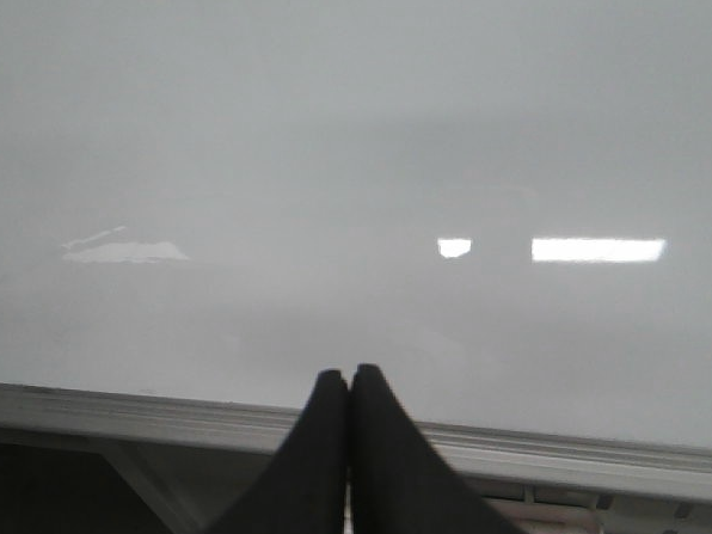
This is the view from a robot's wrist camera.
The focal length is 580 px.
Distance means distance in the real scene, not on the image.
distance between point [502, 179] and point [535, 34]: 53 mm.
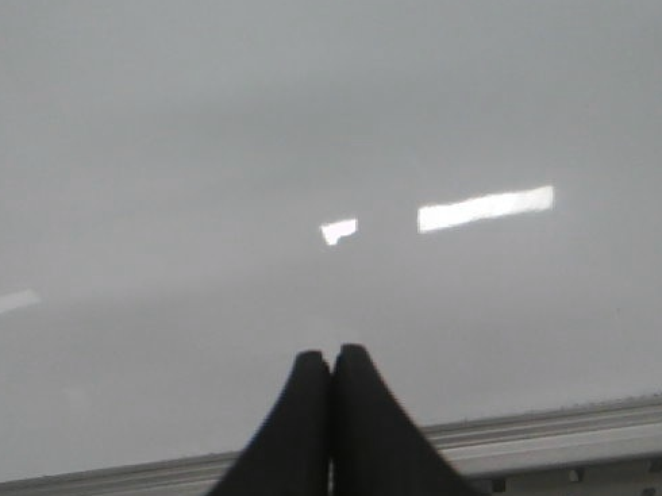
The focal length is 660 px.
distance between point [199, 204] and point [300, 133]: 44 mm.
